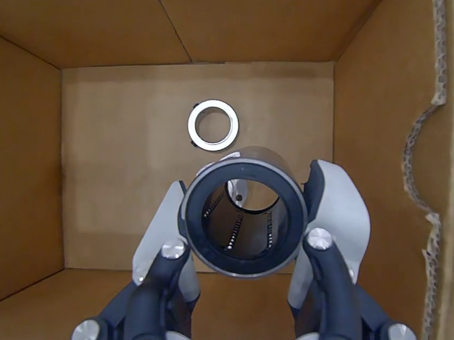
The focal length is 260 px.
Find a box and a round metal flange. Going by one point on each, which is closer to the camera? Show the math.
Box: pixel (424, 53), depth ~ 11.8 cm
Round metal flange: pixel (211, 146), depth ~ 25.5 cm
Compare the depths: 11.8 < 25.5
Closer to the camera: box
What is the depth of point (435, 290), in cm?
11.5
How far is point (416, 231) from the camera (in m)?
0.126
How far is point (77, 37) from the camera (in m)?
0.205
